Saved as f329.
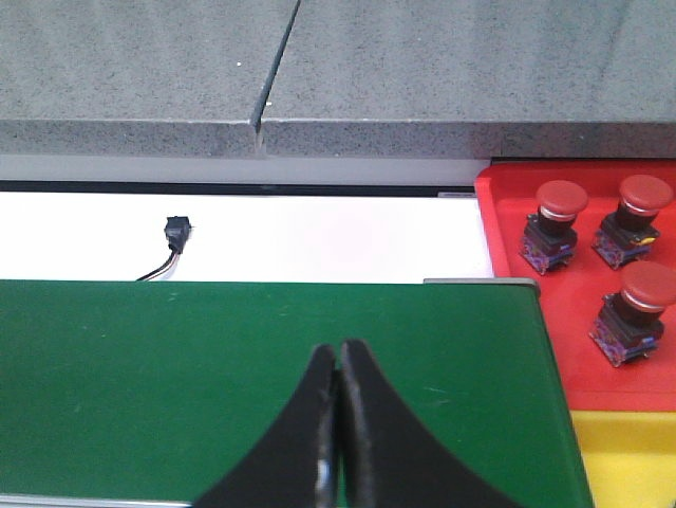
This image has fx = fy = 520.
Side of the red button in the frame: right.
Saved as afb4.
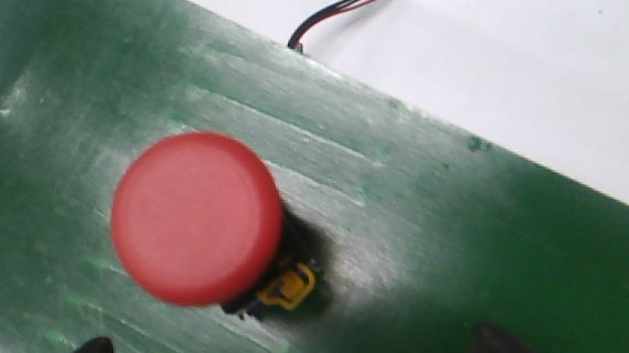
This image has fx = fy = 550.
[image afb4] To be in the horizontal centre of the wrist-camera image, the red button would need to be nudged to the right.
